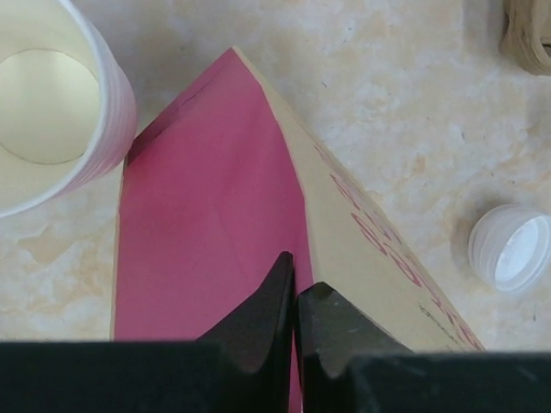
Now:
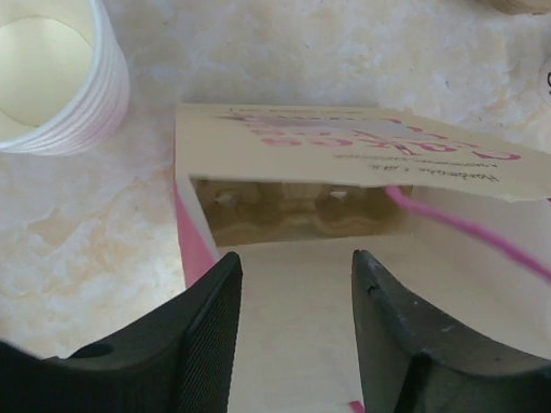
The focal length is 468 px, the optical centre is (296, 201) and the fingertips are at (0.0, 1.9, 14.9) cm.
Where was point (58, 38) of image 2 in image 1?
[64, 72]
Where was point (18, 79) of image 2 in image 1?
[19, 112]
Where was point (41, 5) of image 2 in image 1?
[45, 39]
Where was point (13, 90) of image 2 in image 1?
[15, 122]
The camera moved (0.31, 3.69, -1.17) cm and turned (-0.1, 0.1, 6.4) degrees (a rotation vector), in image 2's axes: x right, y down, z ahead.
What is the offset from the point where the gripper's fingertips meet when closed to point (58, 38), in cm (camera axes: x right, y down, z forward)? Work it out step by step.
In image 1: (64, 72)
Lens distortion: small
Corrected for the turn = (64, 72) rotated by (0.1, -0.1, -6.4) degrees = (50, 98)
Disparity in y = 98 − 38 = 60 px
Pixels from centre = 98 − 201 = -103 px
Depth = (focal length × move down − pixels from centre × move ahead) / disparity = (468 × 3.69 − (-103) × (-1.17)) / 60 = (1726.92 − 120.51) / 60 = 1606.41 / 60 = 26.8 cm
Right of the camera ≈ -13.8 cm
Down from the camera ≈ -9.5 cm
From the fingertips = (right, down, depth) − fingertips = (-13.8, -9.5, 26.8) − (0.0, 1.9, 14.9) = (-13.8, -11.4, 11.9) cm
If I closed now, would that point be between the fingertips? no
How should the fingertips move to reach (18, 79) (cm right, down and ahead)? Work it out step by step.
In image 1: (19, 112)
Lens distortion: small
Corrected for the turn = (19, 112) rotated by (0.1, -0.1, -6.4) degrees = (10, 143)
Disparity in y = 143 − 79 = 64 px
Pixels from centre = 143 − 201 = -58 px
Depth = (focal length × move down − pixels from centre × move ahead) / disparity = (468 × 3.69 − (-58) × (-1.17)) / 64 = (1726.92 − 67.86) / 64 = 1659.06 / 64 = 25.9 cm
Right of the camera ≈ -15.6 cm
Down from the camera ≈ -6.9 cm
From the fingertips = (right, down, depth) − fingertips = (-15.6, -6.9, 25.9) − (0.0, 1.9, 14.9) = (-15.6, -8.8, 11.0) cm
If I closed now, would that point be between the fingertips? no
